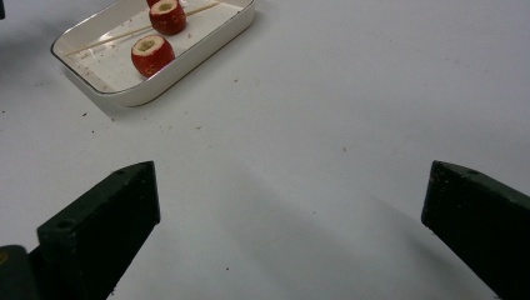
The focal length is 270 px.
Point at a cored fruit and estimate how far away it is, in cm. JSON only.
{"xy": [151, 51], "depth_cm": 18.9}
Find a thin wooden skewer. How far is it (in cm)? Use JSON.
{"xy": [133, 31], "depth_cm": 25.8}
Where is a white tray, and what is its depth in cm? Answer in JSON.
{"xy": [108, 78], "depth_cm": 21.8}
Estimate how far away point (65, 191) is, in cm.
15.8
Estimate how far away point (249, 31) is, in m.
0.22
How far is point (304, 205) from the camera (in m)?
0.12
